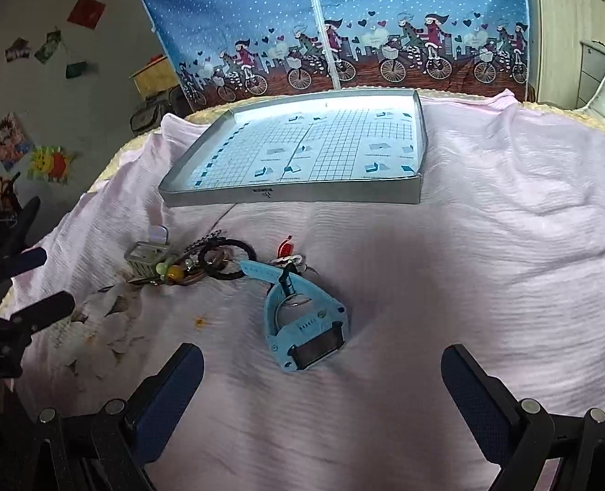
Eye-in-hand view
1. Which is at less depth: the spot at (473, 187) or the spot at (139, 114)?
the spot at (473, 187)
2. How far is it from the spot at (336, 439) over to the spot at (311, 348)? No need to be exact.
roughly 60 millimetres
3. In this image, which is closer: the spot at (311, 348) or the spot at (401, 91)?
the spot at (311, 348)
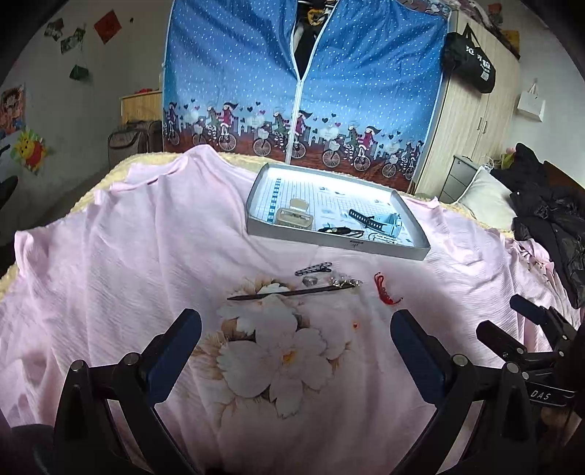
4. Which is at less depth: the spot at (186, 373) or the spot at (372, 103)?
the spot at (186, 373)
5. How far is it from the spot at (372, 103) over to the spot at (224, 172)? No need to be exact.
roughly 882 millimetres
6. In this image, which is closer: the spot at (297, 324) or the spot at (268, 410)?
the spot at (268, 410)
